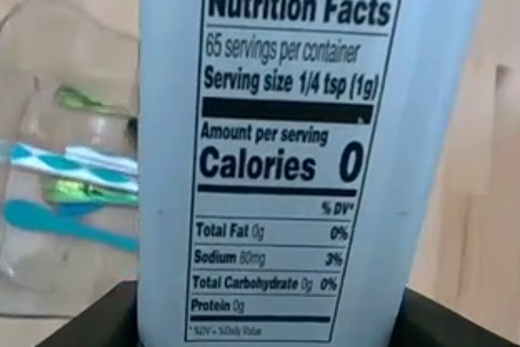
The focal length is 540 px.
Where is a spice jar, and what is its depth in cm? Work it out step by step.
Position in the image: (270, 147)
Endpoints: (139, 157), (433, 170)
Apparent size = sqrt((433 - 139)^2 + (170 - 157)^2) = 294 px
Actual size: about 4.2 cm
Depth = focal length * actual size / apparent size = 540 * 4.2 / 294 = 7.7 cm
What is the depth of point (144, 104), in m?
0.072
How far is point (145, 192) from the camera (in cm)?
7.7
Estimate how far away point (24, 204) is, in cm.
36.9
